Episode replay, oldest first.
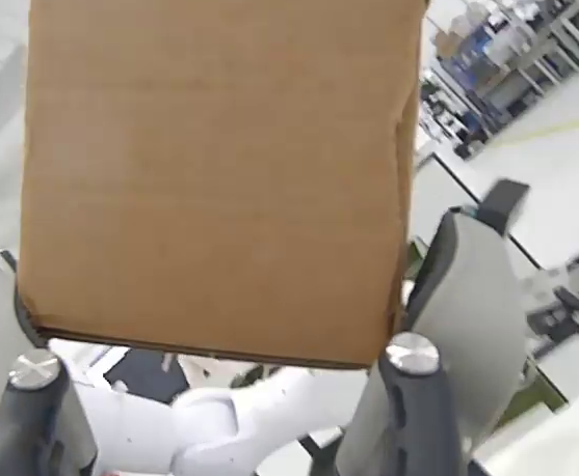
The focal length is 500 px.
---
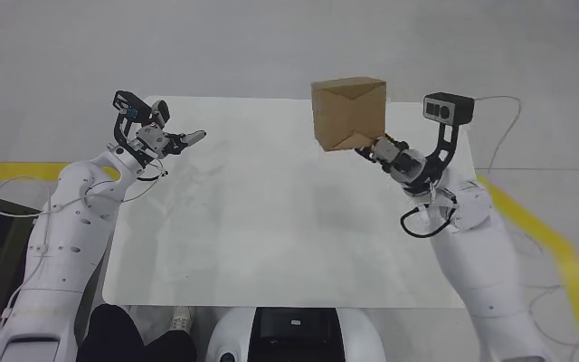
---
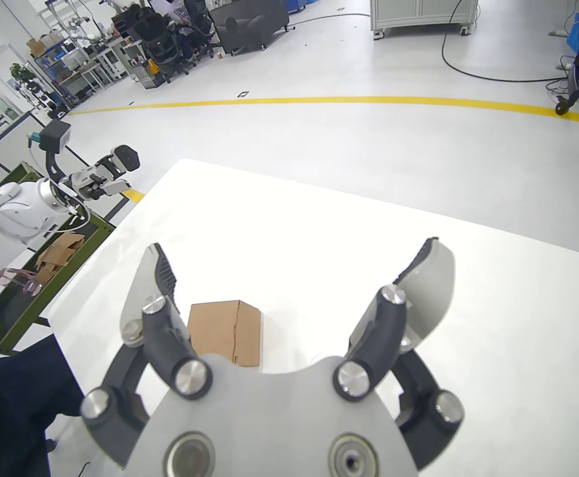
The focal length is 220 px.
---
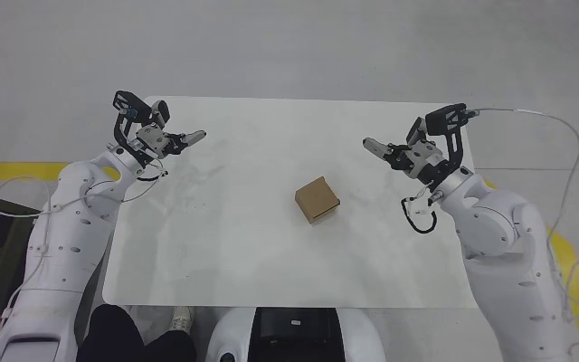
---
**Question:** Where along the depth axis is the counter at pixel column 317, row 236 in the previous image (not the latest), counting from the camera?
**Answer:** I'd say 1.3 feet.

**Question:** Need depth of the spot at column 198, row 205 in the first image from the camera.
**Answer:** 0.3 feet, roughly.

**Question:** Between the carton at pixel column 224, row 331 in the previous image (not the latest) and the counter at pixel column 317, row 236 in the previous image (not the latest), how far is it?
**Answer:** The distance is about 0.7 feet.

